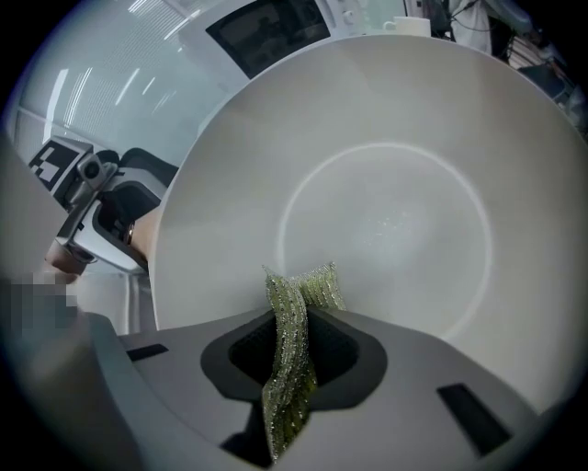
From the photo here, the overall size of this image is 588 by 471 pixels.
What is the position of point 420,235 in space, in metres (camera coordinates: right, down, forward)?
(0.099, -0.001, 0.090)

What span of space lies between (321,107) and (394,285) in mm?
173

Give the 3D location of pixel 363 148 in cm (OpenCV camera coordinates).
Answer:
(6.8, -8.9, 12.0)

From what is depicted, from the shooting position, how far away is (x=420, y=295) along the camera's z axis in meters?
0.08

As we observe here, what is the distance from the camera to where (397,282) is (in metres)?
0.09

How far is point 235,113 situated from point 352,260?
168 mm

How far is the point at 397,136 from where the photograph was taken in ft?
0.33

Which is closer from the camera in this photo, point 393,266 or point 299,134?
point 393,266

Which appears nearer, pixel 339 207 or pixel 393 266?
pixel 393 266

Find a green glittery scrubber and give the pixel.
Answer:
[308, 287]

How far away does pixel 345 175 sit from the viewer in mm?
127

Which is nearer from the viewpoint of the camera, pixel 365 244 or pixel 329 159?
pixel 365 244

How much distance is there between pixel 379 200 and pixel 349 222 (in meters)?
0.03

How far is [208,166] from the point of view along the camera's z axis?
0.11 meters

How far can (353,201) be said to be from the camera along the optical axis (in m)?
0.12

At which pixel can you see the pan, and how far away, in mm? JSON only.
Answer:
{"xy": [394, 183], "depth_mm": 106}

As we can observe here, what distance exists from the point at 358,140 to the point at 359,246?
0.353 ft

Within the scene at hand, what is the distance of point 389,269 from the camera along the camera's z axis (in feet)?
0.32

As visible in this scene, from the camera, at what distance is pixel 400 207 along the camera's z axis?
10.1 centimetres
